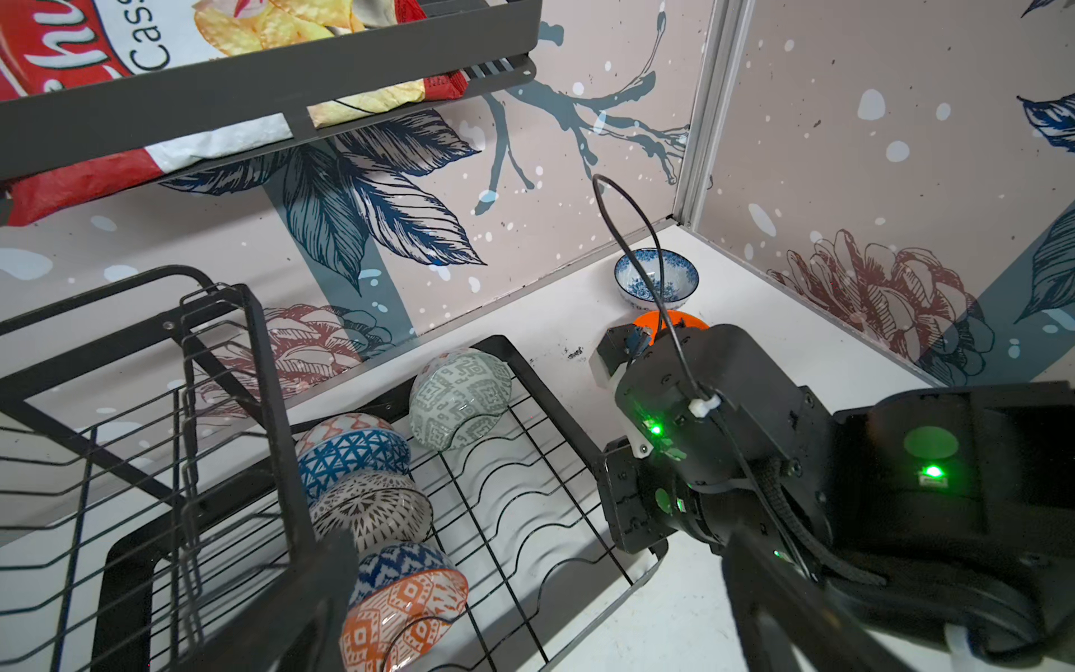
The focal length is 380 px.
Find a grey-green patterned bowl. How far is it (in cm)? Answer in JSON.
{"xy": [461, 393], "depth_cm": 40.9}
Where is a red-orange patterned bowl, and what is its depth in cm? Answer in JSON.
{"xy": [431, 593], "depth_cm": 27.4}
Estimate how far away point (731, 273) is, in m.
0.625
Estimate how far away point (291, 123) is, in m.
0.256
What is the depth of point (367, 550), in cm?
28.8
